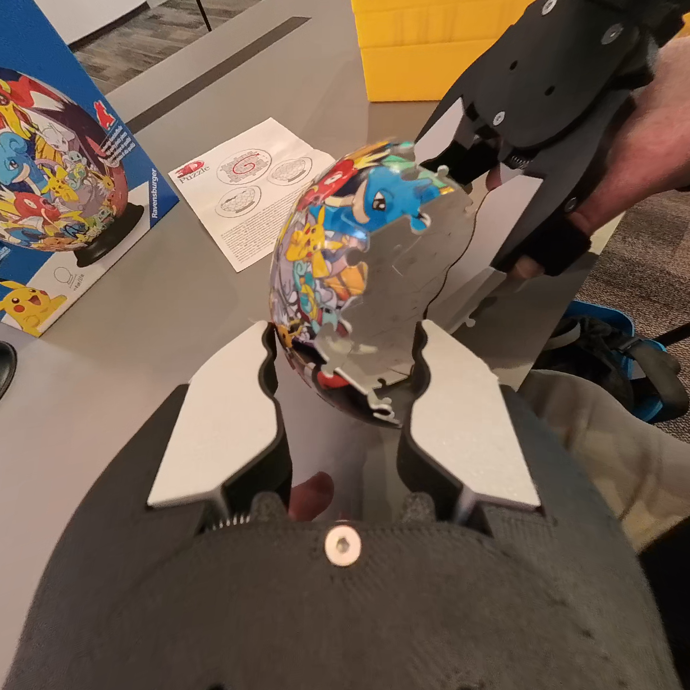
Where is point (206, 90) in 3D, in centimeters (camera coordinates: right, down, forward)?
(-21.1, -38.8, 44.2)

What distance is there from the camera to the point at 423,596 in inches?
1.70

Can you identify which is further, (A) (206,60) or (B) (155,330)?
(A) (206,60)

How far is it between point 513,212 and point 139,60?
403.9 cm

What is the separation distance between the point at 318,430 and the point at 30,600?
0.615ft

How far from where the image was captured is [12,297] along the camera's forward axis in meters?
0.234

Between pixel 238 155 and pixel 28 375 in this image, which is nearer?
pixel 28 375

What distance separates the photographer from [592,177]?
117 millimetres

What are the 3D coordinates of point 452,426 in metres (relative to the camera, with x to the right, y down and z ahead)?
(0.028, 0.021, 0.075)

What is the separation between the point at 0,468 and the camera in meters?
0.206

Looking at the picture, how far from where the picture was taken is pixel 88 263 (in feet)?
0.885

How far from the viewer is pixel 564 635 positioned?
4.0 cm

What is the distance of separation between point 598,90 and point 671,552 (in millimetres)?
206

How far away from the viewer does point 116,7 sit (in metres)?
3.104

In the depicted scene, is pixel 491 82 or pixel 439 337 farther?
pixel 491 82

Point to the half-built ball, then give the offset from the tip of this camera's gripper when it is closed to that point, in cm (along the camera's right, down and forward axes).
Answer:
(336, 268), offset (-0.3, -1.6, -4.4)

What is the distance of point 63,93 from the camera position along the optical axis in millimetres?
217

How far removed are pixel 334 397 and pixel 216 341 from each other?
0.144 m
